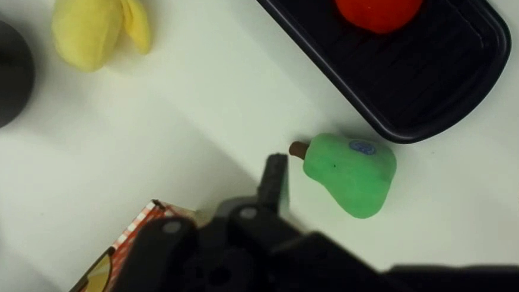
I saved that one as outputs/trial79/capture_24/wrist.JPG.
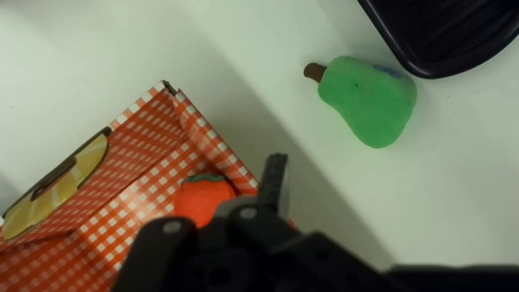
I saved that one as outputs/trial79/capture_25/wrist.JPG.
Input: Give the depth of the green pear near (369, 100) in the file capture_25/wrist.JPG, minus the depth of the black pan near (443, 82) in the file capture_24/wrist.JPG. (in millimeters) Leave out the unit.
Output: -76
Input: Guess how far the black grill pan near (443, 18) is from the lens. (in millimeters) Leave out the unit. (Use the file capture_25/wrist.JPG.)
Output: 403
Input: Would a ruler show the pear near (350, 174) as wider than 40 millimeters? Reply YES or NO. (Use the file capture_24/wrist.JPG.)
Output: YES
